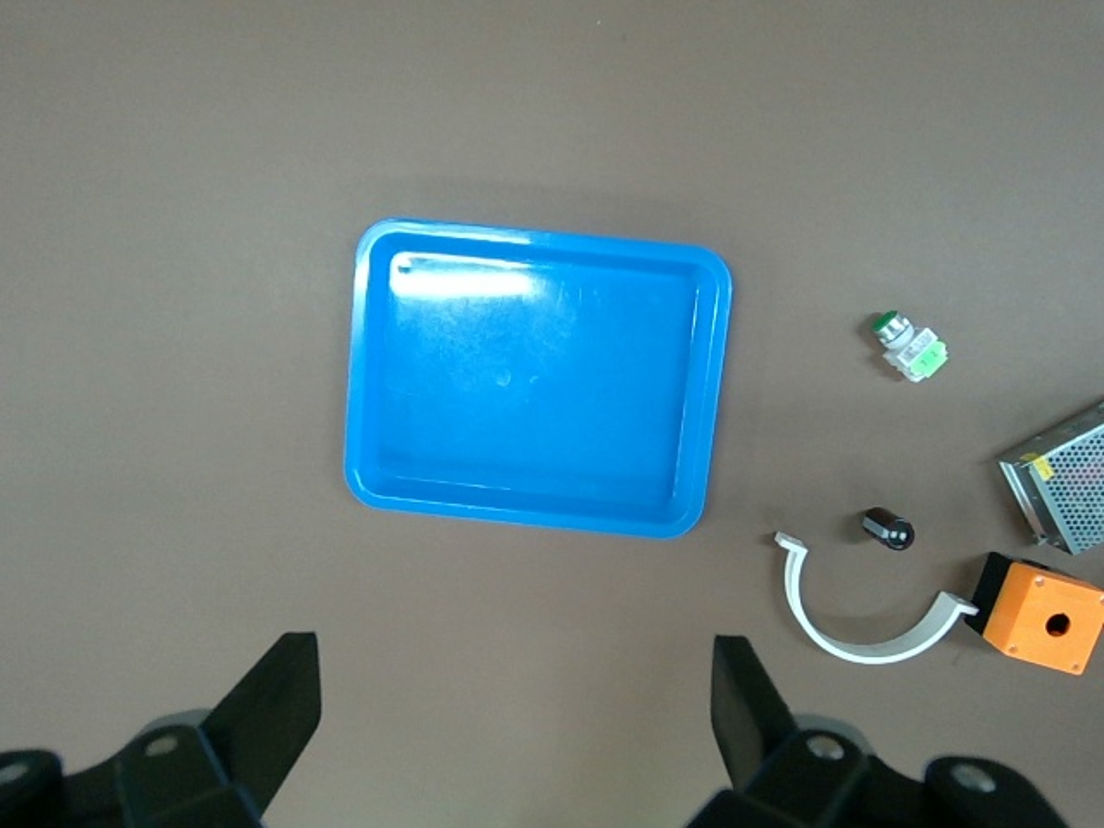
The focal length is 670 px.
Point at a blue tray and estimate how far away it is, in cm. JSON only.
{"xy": [535, 371], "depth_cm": 62.4}
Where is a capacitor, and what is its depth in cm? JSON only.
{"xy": [887, 526], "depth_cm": 59.4}
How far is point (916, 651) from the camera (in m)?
0.627
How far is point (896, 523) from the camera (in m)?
0.593
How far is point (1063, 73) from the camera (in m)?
0.574
